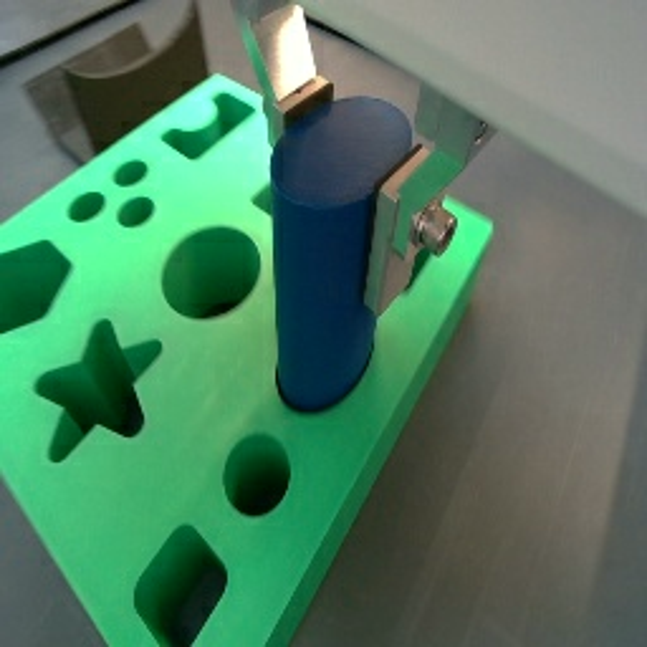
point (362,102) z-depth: 13.5 cm
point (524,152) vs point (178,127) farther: point (524,152)
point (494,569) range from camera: 18.6 cm
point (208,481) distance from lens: 15.6 cm
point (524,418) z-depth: 22.4 cm
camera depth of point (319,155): 12.1 cm
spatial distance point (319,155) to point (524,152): 30.3 cm
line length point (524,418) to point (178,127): 26.6 cm
